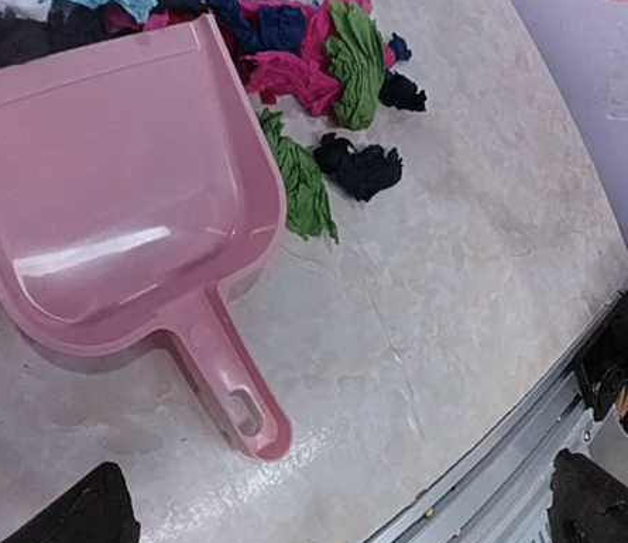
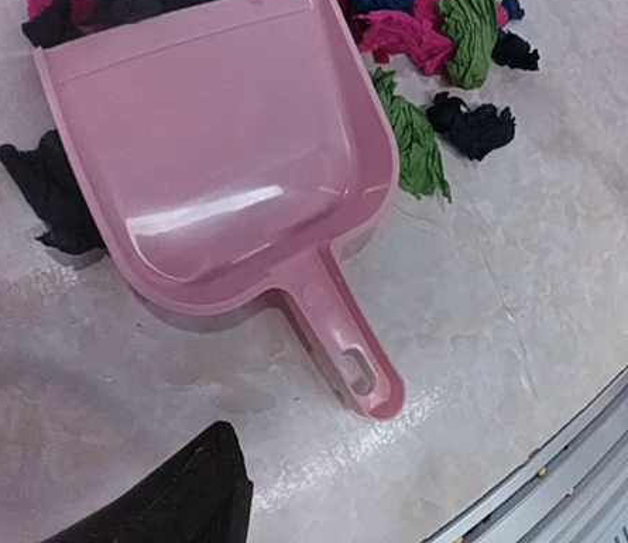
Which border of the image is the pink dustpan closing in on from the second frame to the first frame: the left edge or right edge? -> left edge
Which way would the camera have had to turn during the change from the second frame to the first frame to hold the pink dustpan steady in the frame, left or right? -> left
